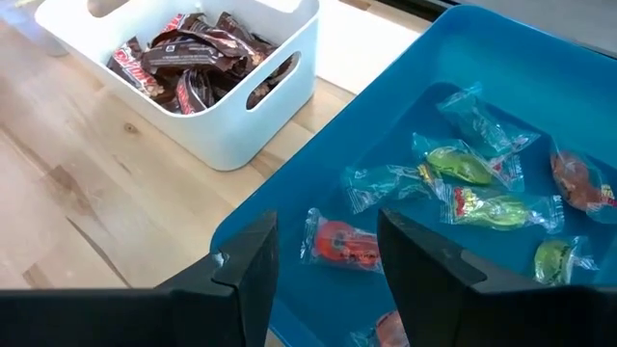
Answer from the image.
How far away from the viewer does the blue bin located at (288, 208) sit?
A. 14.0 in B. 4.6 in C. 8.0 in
C
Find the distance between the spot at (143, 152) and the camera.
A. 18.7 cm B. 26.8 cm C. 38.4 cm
B
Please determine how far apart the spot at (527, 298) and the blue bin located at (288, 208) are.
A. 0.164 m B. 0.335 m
A
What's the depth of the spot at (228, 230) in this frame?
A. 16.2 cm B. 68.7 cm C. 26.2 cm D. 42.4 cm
A
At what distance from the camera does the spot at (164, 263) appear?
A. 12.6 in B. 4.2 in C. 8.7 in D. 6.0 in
C
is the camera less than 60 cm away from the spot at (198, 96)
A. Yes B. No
A
